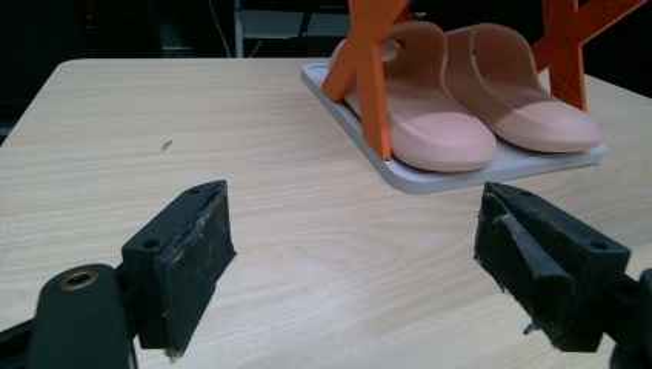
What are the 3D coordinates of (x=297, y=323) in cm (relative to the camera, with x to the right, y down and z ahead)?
(-1.4, 6.7, 16.0)

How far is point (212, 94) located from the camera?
356 mm

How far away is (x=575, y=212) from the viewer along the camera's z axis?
0.255m

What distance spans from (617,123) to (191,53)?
2227 mm

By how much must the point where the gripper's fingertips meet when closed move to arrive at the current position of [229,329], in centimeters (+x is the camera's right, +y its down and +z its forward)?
(-5.4, 6.0, 4.1)

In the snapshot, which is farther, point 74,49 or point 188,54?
point 188,54

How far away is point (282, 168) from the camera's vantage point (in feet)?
0.854

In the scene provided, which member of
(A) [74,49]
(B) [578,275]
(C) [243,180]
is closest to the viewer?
(B) [578,275]

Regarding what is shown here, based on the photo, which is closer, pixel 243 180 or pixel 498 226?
pixel 498 226

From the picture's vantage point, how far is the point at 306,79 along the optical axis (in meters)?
0.402

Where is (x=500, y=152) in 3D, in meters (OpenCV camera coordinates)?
(0.157, -0.029, 0.299)

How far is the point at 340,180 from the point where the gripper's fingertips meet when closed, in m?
0.143

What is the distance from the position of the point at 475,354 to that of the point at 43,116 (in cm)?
36.8

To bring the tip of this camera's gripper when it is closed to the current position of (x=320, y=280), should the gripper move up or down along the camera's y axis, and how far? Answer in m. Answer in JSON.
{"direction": "down", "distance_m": 0.045}

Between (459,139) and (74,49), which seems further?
(74,49)

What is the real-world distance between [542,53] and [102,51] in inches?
79.52

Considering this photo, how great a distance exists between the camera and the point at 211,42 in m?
2.035

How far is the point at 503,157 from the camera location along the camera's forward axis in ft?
0.958

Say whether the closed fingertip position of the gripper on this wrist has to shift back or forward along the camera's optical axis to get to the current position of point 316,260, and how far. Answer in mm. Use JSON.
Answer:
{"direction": "forward", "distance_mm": 79}

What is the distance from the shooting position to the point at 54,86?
33.2cm

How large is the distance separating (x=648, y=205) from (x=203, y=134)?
37.9cm

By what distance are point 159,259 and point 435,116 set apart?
0.245 metres

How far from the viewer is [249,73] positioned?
41.7 centimetres

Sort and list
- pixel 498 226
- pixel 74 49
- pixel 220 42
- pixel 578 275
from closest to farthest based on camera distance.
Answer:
pixel 578 275
pixel 498 226
pixel 74 49
pixel 220 42

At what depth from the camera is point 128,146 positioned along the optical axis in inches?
10.32

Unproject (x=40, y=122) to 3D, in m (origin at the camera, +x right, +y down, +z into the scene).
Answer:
(-0.239, -0.052, 0.277)
